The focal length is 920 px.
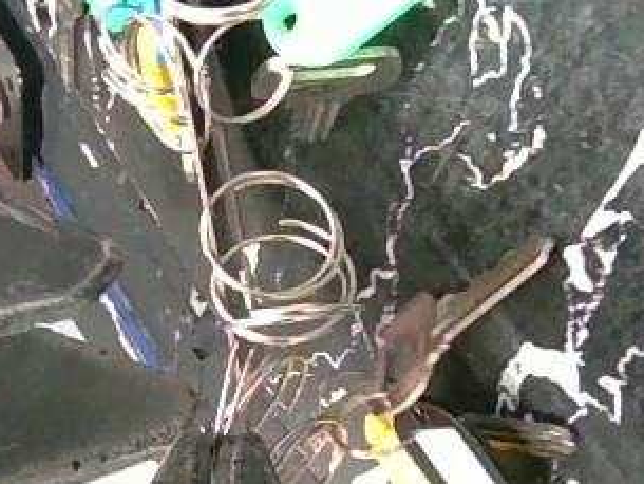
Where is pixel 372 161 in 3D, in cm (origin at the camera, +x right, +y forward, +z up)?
(1.0, 18.6, 1.5)

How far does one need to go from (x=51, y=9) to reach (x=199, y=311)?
4.39 inches

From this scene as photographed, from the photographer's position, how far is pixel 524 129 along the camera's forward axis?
151mm

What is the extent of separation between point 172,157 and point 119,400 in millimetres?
96

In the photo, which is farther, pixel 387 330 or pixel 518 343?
pixel 387 330

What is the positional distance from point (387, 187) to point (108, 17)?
11.2 cm

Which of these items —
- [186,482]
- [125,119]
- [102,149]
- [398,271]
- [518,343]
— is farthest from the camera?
[102,149]

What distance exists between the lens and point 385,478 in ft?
0.727

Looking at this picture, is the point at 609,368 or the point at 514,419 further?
the point at 514,419

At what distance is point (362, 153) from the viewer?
189 millimetres

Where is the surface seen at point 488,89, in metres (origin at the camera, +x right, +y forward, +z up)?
(0.027, 0.155, 0.024)

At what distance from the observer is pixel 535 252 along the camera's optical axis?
0.508 feet

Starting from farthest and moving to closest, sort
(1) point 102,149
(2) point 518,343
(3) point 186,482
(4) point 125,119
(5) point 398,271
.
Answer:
(1) point 102,149 > (4) point 125,119 > (5) point 398,271 > (2) point 518,343 > (3) point 186,482

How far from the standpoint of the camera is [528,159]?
0.152m

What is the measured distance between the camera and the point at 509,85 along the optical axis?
15.1cm

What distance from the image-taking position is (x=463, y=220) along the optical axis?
170 millimetres

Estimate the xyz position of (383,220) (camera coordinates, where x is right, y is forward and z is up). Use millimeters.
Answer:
(12, 190, 4)

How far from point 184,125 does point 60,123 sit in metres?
0.131

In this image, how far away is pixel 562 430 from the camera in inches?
6.47

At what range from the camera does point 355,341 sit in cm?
21.0

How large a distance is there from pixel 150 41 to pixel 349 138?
7.8 centimetres

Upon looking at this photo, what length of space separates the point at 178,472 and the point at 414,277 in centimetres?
8.1

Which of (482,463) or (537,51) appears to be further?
(482,463)
